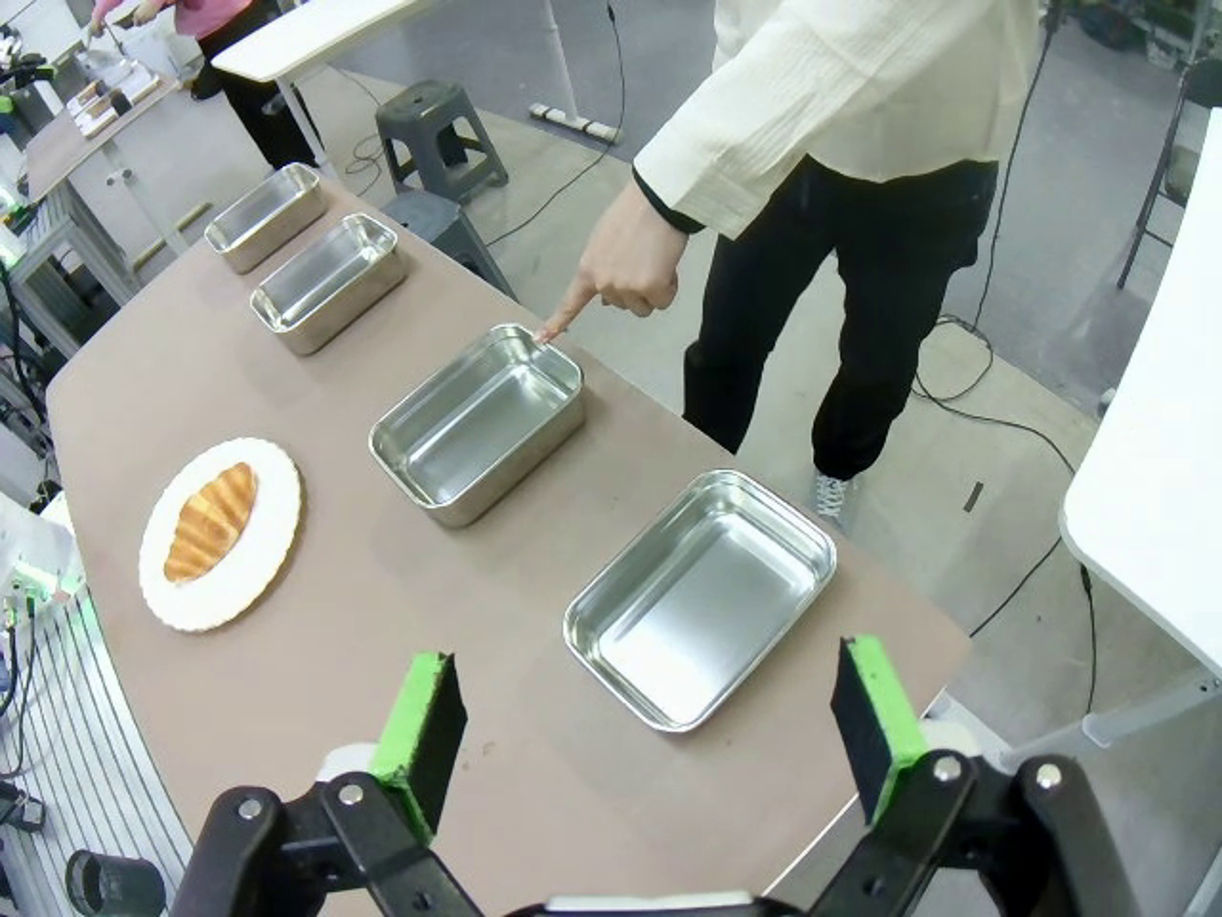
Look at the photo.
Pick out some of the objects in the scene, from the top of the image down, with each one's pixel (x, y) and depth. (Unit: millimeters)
- white table: [306, 37], 1383 mm
- gray plastic stool: [422, 115], 1923 mm
- rectangular metal tray: [289, 199], 940 mm
- gray plastic stool: [440, 222], 1583 mm
- rectangular metal tray: [337, 277], 812 mm
- rectangular metal tray: [476, 428], 653 mm
- white table: [1142, 511], 492 mm
- croissant: [212, 520], 612 mm
- white plate: [220, 597], 591 mm
- rectangular metal tray: [695, 602], 530 mm

